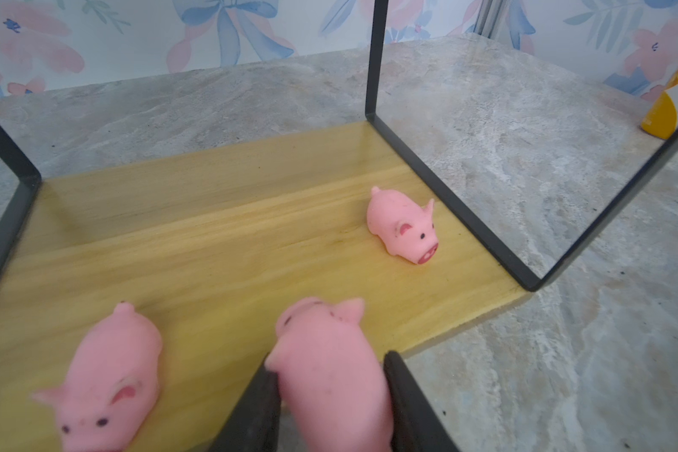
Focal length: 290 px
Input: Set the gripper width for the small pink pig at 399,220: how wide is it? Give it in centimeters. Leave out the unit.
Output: 4.1
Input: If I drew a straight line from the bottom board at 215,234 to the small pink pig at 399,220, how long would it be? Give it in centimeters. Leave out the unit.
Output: 11.6
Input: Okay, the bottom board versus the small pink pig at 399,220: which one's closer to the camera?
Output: small pink pig
